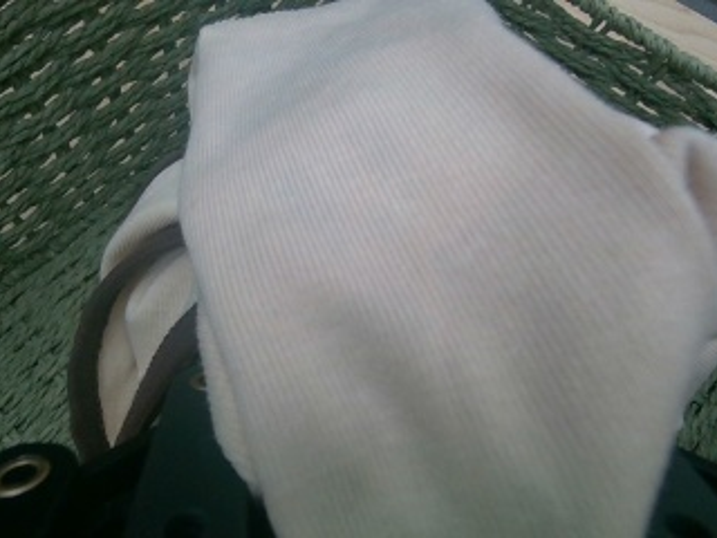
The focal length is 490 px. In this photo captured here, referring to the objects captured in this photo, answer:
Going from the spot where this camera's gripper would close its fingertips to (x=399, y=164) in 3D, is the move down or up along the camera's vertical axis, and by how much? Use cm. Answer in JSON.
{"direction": "up", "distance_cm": 2.0}

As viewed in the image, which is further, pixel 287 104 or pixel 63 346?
pixel 63 346

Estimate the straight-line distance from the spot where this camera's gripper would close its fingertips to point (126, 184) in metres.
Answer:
0.136

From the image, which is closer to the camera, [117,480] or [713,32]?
[117,480]

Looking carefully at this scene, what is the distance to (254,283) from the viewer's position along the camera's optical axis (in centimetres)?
6.2

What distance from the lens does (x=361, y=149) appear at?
0.067m

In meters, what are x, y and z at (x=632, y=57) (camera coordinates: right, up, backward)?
(0.099, 0.077, -0.182)

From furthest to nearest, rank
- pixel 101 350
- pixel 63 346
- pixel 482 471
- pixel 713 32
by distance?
pixel 713 32, pixel 63 346, pixel 101 350, pixel 482 471

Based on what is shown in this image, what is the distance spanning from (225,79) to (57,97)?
0.317 feet

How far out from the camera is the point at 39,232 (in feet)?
0.570

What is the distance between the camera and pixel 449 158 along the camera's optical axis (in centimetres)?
6.4

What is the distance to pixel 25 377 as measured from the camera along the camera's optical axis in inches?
6.48

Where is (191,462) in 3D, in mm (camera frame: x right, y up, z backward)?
(-23, -27, -65)

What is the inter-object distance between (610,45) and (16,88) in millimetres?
200

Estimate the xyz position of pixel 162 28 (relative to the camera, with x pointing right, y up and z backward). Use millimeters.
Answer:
(-67, 83, -162)

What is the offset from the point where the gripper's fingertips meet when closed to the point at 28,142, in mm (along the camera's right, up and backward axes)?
(-106, 47, -34)

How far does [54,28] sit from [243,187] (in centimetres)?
11.0

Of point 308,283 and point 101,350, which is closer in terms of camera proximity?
point 308,283

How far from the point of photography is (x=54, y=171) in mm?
161

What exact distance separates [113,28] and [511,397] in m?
0.159

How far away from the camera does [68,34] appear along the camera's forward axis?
136 millimetres

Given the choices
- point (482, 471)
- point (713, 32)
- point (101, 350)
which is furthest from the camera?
point (713, 32)

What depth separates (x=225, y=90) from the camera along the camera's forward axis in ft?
0.271

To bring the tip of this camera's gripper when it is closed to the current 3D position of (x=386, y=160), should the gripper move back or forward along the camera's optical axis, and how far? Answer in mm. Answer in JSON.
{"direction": "back", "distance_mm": 47}

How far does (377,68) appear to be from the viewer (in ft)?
0.239

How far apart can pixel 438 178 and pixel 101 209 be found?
0.572 ft
